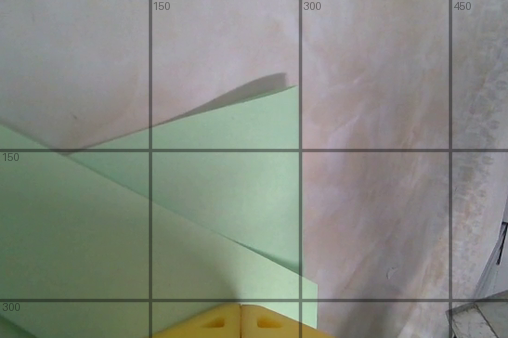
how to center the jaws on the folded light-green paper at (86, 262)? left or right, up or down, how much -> 2.7 cm left; 3.3 cm up
